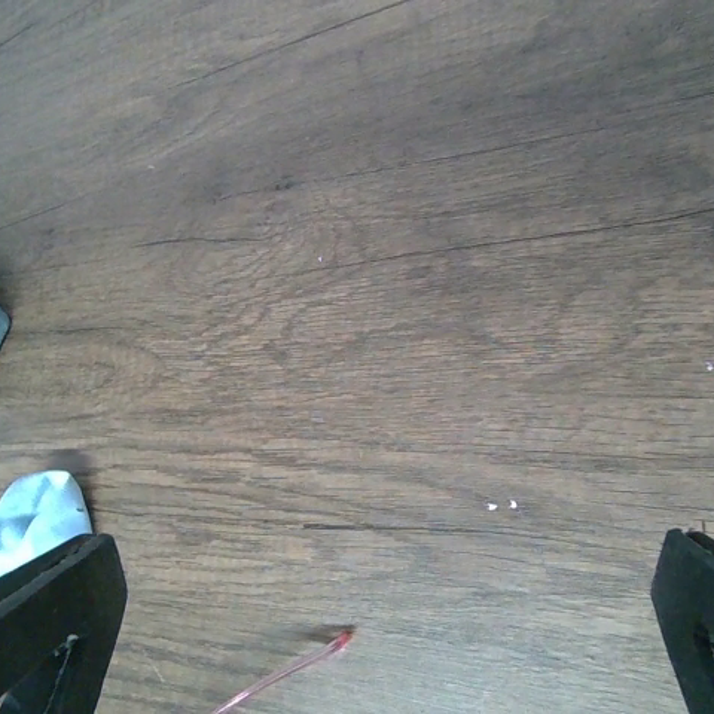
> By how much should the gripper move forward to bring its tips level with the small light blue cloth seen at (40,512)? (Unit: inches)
6.1 inches
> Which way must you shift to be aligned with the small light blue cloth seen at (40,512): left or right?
left
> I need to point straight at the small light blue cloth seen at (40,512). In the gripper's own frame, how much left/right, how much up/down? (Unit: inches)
6.8 inches left / 4.8 inches down
